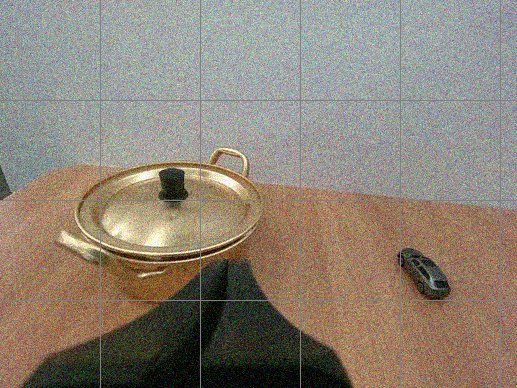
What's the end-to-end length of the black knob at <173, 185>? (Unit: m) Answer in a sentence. My estimate is 0.031 m.
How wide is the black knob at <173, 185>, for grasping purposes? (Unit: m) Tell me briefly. 0.020 m or so.
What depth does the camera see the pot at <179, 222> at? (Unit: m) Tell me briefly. 0.263 m.
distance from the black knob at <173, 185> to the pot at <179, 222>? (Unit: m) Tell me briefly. ~0.037 m
